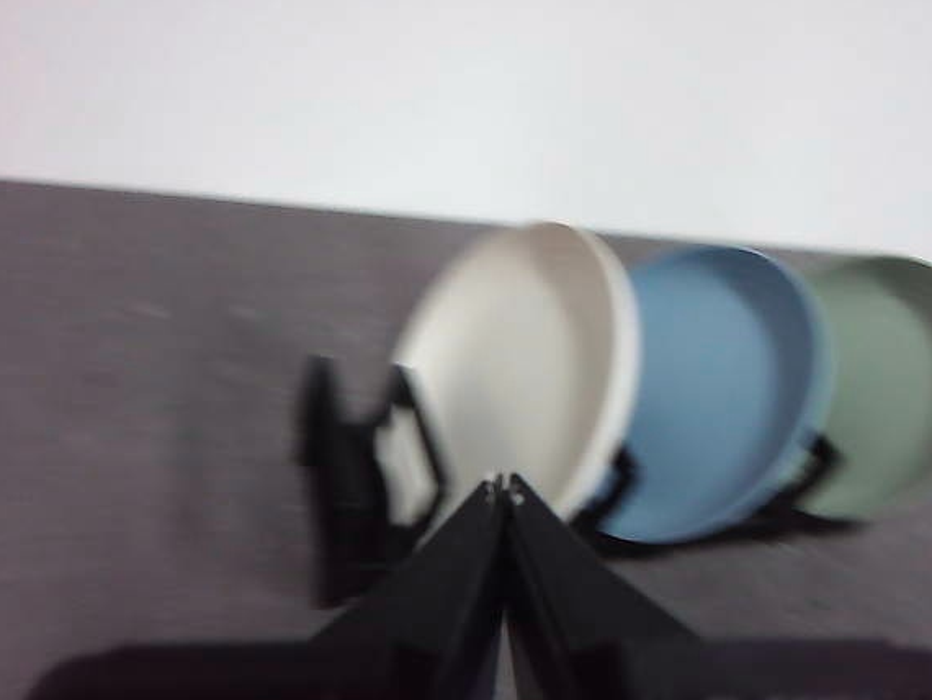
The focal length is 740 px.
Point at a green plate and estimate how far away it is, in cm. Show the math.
Position in the image: (913, 349)
Opposite edges: (895, 504), (904, 259)
Apparent size = √((904 - 895)² + (504 - 259)²) = 245 px
Physical size ≈ 18.0 cm
Depth = focal length × physical size / apparent size = 740 × 18.0 / 245 = 54.4 cm
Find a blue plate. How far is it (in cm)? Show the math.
Position in the image: (736, 385)
Opposite edges: (706, 533), (741, 249)
Apparent size = √((741 - 706)² + (533 - 249)²) = 286 px
Physical size ≈ 18.5 cm
Depth = focal length × physical size / apparent size = 740 × 18.5 / 286 = 47.9 cm
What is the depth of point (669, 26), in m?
0.79
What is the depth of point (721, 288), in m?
0.50
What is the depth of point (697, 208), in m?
0.96
